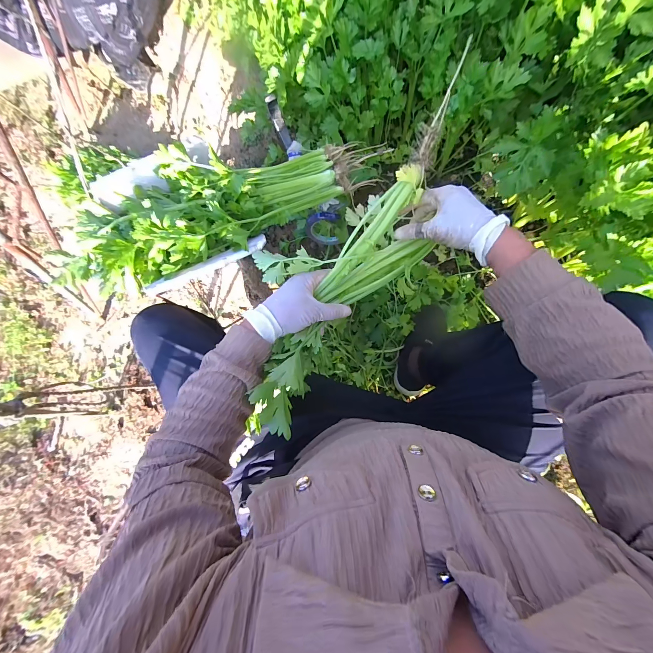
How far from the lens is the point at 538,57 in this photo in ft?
1.834

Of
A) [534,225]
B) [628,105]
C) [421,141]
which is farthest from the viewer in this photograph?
[534,225]

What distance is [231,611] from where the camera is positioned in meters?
0.150

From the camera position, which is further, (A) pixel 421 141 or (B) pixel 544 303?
(A) pixel 421 141

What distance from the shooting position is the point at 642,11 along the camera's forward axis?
1.330 ft

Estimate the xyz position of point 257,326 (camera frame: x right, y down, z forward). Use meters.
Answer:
(-0.079, 0.000, 0.329)

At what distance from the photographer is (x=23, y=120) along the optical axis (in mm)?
1323

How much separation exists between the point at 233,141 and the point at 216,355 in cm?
101.3

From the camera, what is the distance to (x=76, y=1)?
0.820m

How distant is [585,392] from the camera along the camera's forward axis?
0.267 metres

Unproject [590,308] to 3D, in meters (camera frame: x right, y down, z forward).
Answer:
(0.261, -0.017, 0.284)

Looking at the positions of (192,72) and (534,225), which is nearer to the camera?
(534,225)

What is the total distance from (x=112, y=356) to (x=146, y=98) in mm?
1061

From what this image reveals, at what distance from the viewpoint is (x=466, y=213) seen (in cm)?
34.4

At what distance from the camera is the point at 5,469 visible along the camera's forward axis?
109.1 cm

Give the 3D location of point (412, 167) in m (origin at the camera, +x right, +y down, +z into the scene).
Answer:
(0.112, -0.206, 0.373)

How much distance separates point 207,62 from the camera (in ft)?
3.298

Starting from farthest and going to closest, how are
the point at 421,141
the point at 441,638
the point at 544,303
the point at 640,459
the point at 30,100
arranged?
the point at 30,100, the point at 421,141, the point at 544,303, the point at 640,459, the point at 441,638

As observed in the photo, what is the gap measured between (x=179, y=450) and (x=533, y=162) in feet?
2.196

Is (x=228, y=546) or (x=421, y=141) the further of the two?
(x=421, y=141)

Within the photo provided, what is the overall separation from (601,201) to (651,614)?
0.473 meters

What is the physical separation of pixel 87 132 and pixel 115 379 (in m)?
0.998

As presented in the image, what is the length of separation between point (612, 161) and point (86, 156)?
4.702ft
